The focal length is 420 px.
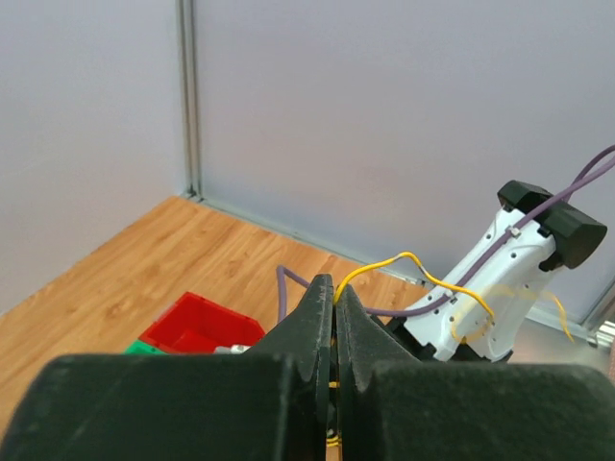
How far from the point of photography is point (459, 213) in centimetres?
88.4

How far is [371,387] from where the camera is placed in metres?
0.040

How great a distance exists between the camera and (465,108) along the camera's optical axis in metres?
0.765

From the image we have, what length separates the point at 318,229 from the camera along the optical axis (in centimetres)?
106.7

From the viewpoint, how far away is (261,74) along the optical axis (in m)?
0.903

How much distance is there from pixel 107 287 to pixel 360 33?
68.7 centimetres

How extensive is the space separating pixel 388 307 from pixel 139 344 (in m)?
0.479

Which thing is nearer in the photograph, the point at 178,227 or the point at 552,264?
the point at 552,264

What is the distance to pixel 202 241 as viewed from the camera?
37.95 inches

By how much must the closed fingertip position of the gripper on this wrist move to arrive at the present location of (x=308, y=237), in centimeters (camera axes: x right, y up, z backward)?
(-0.4, 0.1, -94.2)

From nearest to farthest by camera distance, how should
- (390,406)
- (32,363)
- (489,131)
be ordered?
(390,406) < (32,363) < (489,131)

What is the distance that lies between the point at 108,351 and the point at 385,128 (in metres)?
0.663

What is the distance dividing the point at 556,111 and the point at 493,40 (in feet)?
0.556

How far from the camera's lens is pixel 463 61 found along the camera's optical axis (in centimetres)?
72.6

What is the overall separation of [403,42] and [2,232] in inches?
29.79

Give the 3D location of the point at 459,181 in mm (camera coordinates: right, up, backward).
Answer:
(319, 101, -847)

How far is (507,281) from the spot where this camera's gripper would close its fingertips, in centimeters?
37.6

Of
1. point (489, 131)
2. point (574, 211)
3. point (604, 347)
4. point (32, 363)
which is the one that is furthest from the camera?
point (604, 347)

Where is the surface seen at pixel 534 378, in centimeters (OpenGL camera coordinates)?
(1.9, -1.2, -3.2)

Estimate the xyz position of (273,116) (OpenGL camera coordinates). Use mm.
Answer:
(-75, 257, -945)

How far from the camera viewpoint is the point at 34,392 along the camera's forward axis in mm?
34

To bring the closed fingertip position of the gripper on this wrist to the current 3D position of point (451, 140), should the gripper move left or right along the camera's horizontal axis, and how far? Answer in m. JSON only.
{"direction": "right", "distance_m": 0.277}

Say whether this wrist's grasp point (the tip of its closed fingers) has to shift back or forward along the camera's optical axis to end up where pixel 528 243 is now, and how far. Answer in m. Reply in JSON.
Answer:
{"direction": "forward", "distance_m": 0.285}

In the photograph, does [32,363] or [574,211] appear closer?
[574,211]

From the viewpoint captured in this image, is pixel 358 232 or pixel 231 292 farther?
pixel 358 232

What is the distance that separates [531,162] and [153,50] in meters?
0.783

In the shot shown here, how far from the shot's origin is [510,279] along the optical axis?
0.452m
